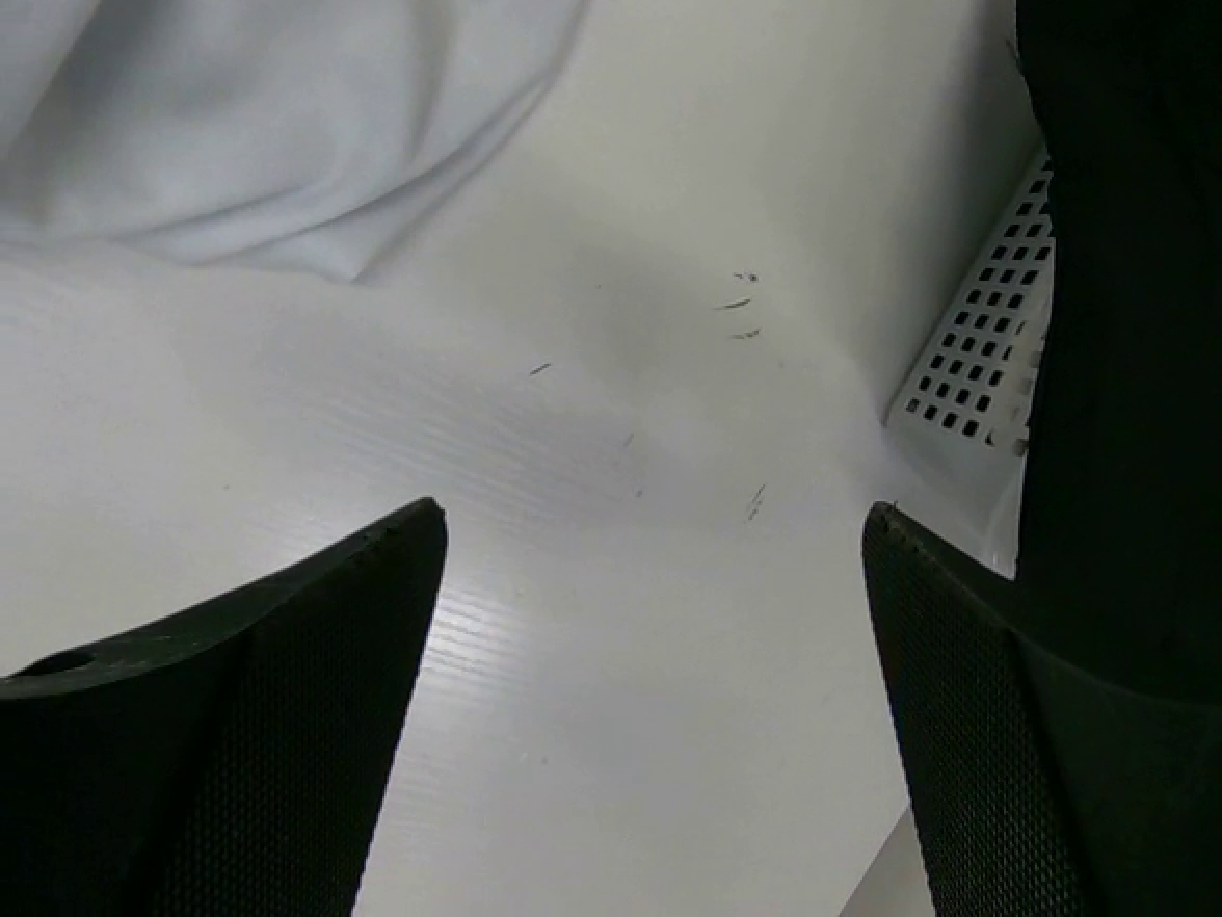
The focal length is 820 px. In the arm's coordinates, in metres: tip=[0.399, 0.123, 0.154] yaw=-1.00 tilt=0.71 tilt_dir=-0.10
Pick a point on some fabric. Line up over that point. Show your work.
Fabric: at (260, 90)
Going straight down, the gripper lands at: (462, 344)
Offset right in the image ≈ -0.049 m
Offset up in the image ≈ 0.078 m
Image right, in the arm's axes = (cos(yaw), sin(yaw)) = (cos(-1.00), sin(-1.00)) = (0.540, -0.841)
Image up, in the arm's axes = (-sin(yaw), cos(yaw)) = (0.841, 0.540)
Move = offset right × image right + offset up × image up = -0.049 × (0.540, -0.841) + 0.078 × (0.841, 0.540) = (0.039, 0.083) m
Goal = tip + move = (0.399, 0.123) + (0.039, 0.083) = (0.438, 0.206) m
Distance to move = √(0.039² + 0.083²) = 0.092 m
Lined up already (within 0.02 m)? 0.092 ≥ 0.02, so no
